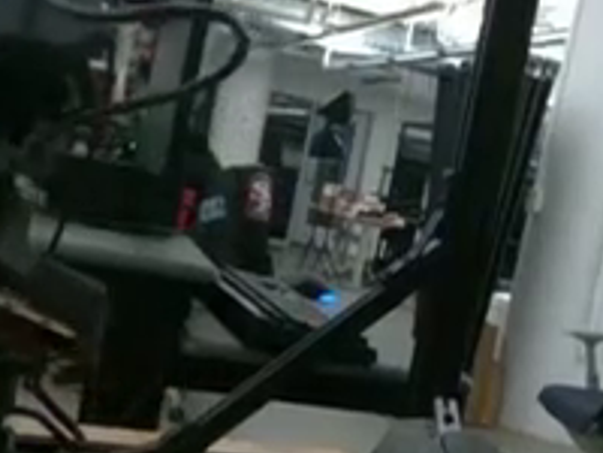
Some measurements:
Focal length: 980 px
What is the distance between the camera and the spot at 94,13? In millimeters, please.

491 mm.

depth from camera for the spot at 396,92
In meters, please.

5.064 m.

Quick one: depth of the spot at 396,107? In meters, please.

5.062 m.

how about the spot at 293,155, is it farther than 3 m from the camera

Yes.

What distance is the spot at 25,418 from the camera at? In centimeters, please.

77.8 cm.

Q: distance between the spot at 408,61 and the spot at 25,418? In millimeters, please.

4436 mm.

